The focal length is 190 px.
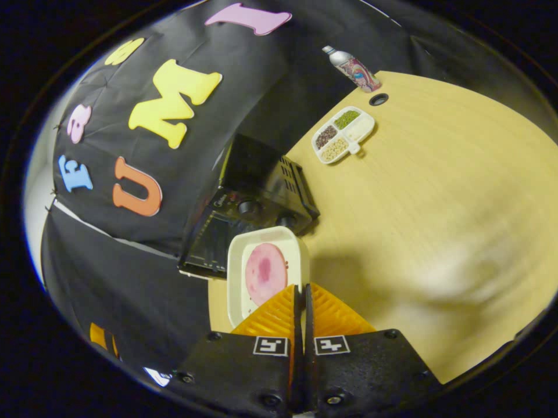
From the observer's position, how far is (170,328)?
0.765m

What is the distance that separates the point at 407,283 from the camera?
168mm

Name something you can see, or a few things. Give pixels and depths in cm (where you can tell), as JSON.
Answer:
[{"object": "white tray", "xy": [237, 273], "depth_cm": 22.7}, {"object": "bottle", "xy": [350, 61]}, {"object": "oven", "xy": [260, 194], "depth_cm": 27.7}]

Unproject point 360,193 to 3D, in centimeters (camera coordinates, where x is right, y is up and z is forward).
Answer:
(13.5, 3.0, 28.7)

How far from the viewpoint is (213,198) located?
260 mm

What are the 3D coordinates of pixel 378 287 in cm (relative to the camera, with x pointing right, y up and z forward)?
(12.8, -11.9, 19.9)

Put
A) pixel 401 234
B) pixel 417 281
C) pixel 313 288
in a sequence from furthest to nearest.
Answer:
pixel 401 234
pixel 417 281
pixel 313 288

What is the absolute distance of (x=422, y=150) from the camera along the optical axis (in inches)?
8.04

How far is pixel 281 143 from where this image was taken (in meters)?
0.642

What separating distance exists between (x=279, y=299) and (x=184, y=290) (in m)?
0.977

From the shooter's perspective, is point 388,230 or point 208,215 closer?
point 388,230

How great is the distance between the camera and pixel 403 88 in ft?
0.839

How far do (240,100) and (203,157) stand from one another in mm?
268

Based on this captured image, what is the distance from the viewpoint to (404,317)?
0.483ft

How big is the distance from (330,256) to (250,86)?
58.1 centimetres

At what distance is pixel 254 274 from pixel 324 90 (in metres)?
0.619

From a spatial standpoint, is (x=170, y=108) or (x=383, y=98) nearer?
(x=383, y=98)

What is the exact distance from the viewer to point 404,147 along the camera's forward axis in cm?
23.5
